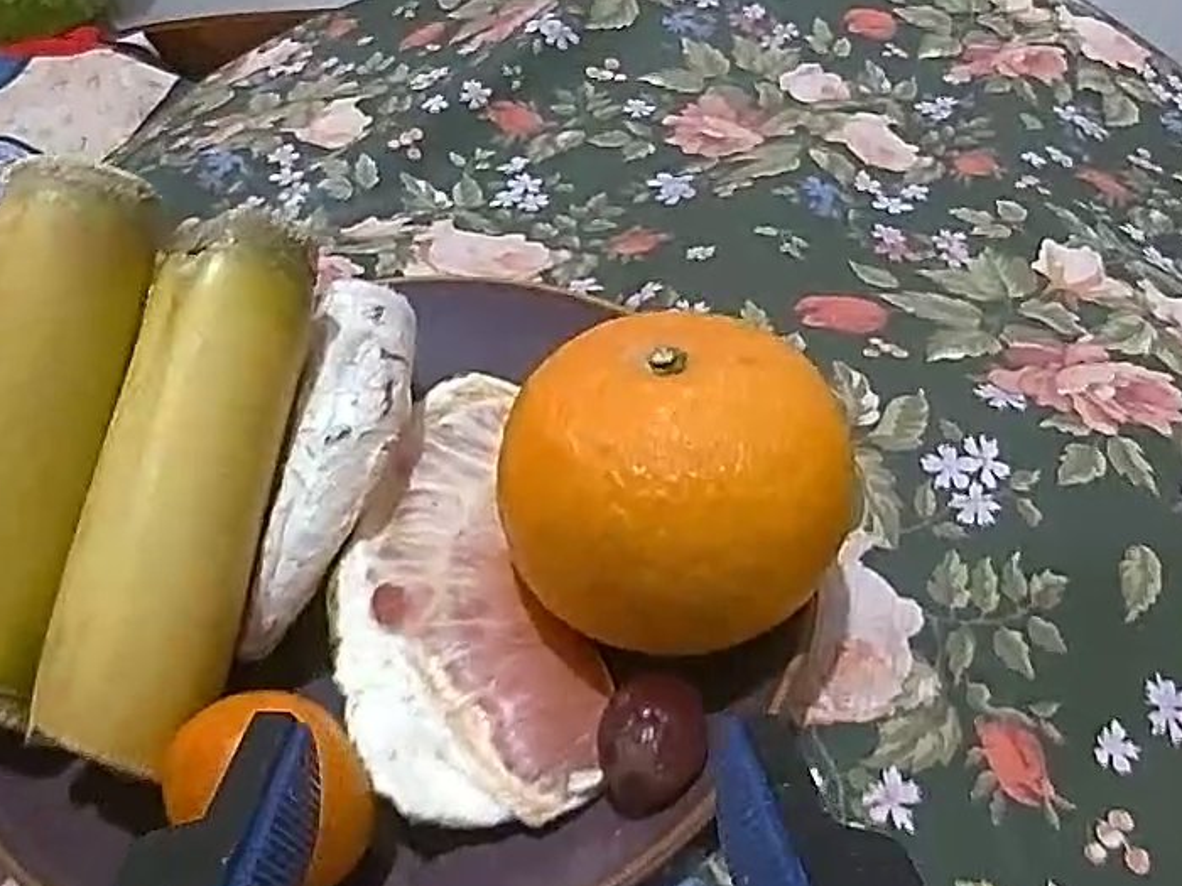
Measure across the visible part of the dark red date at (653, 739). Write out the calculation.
True size ≈ 2.5 cm
Opposite edges: (653, 672), (653, 814)
Size in pixels = 814 - 672 = 142 px
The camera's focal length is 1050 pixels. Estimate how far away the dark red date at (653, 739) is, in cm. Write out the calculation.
Depth = focal length × true size / size in pixels = 1050 × 2.5 / 142 = 18.5 cm
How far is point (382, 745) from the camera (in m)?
0.179
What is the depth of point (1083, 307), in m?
0.296
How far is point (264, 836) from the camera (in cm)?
9.5
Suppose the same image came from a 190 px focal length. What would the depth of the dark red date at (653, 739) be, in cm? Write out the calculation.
Depth = focal length × true size / size in pixels = 190 × 2.5 / 142 = 3.3 cm
